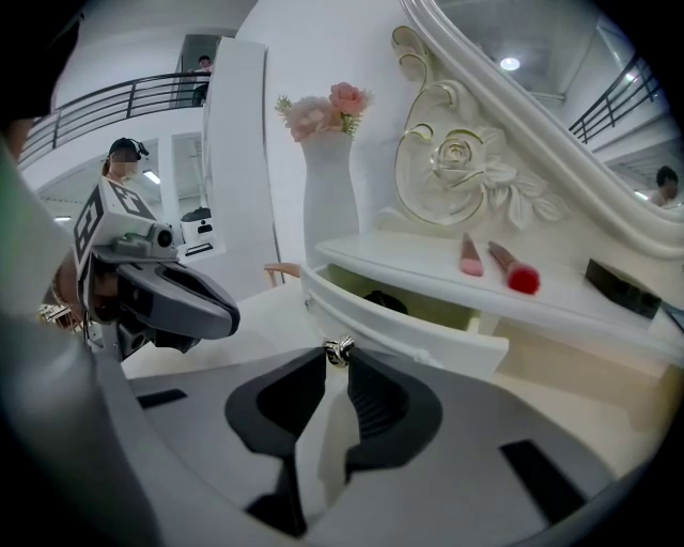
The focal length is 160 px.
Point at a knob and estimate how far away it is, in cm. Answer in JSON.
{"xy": [340, 348], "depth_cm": 9.1}
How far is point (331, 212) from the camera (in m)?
0.221
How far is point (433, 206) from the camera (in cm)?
18.2
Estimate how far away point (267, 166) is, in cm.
66.0
